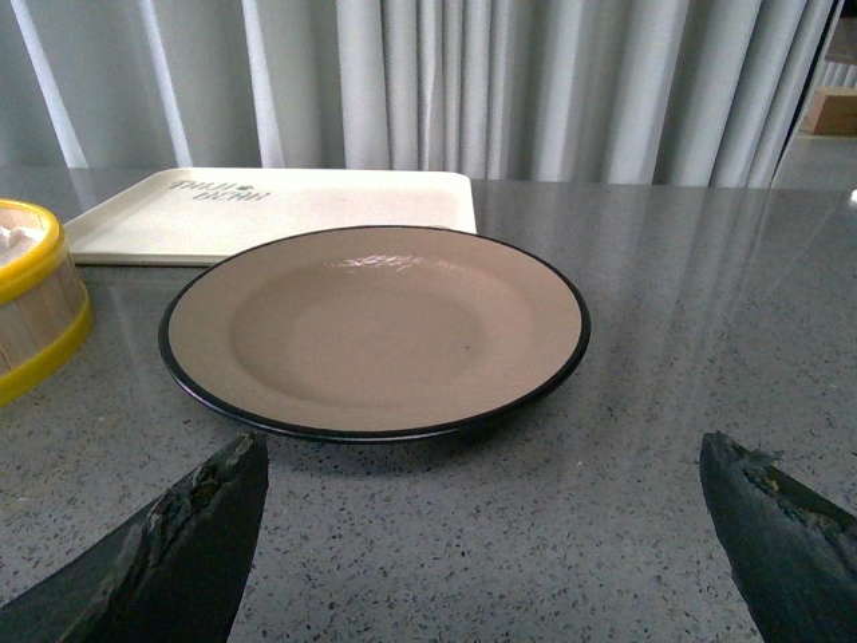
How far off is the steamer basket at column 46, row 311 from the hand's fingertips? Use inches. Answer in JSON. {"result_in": 12}
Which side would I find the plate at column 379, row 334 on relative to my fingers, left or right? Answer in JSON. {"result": "left"}
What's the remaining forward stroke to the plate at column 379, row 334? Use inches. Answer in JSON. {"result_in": 8}
